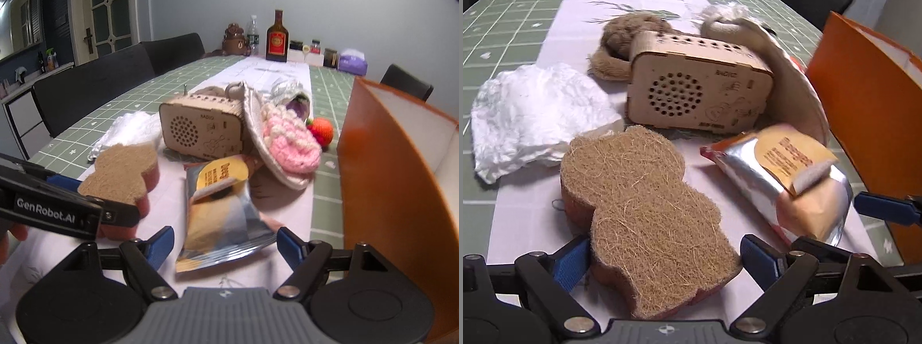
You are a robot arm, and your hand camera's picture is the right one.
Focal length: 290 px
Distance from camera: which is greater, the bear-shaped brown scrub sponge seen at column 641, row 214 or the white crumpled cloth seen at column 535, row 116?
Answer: white crumpled cloth
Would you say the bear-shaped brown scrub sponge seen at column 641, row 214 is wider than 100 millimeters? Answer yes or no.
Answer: No
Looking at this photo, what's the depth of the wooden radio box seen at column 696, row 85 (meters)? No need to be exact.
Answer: 0.21
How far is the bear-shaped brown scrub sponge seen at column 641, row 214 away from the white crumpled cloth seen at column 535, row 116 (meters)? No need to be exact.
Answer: 0.12
